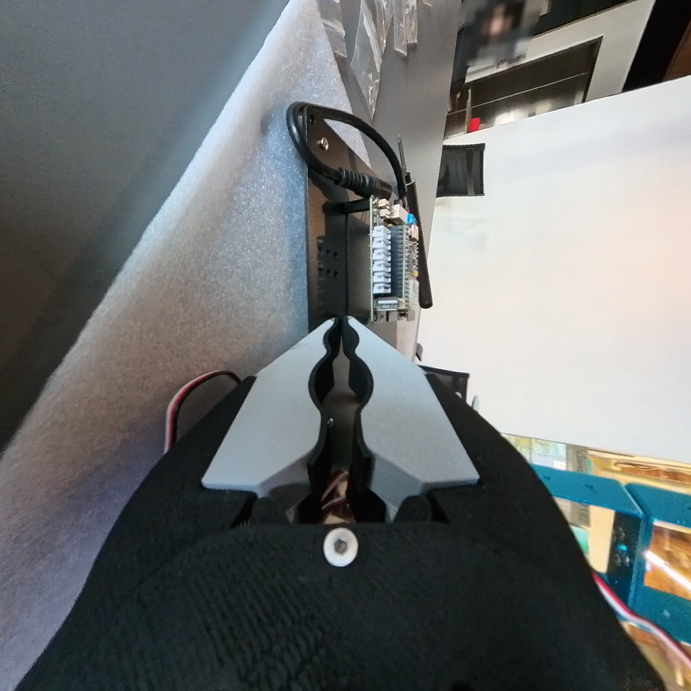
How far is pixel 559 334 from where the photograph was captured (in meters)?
2.058

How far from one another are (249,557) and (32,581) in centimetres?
5.5

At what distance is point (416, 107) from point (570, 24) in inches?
227.54

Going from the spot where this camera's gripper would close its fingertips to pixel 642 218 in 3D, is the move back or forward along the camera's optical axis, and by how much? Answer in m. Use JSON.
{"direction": "forward", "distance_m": 1.895}

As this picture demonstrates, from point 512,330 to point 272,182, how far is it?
2435mm

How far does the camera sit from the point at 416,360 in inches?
92.49

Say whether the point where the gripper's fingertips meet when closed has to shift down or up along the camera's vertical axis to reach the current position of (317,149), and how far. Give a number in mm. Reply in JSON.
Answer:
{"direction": "up", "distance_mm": 80}

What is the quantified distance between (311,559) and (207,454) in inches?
1.44

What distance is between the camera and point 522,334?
7.063 feet

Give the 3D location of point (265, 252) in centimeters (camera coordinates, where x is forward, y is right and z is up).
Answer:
(12.0, -3.3, 3.9)

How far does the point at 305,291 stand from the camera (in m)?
0.146

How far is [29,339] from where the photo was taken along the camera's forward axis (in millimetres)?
62

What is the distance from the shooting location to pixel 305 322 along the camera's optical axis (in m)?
0.147

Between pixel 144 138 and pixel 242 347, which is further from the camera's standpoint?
pixel 242 347

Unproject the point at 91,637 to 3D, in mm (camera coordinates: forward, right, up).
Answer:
(44, -38, -44)

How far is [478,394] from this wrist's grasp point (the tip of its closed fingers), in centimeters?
227.2

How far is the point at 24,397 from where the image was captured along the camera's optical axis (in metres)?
0.062

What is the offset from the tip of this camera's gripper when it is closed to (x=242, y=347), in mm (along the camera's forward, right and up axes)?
(-42, -38, -14)

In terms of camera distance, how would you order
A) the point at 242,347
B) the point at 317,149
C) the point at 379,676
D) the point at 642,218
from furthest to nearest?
the point at 642,218
the point at 317,149
the point at 242,347
the point at 379,676

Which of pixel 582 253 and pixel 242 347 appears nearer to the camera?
pixel 242 347

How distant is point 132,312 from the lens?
7.7 centimetres

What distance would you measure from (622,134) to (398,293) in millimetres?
3386

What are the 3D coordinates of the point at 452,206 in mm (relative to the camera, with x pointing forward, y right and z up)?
(2711, 1001, 1298)

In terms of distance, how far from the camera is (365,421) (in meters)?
0.079

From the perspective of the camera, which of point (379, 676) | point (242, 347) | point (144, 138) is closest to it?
point (379, 676)

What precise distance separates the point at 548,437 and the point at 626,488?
7.339ft

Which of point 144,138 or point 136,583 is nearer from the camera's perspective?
point 136,583
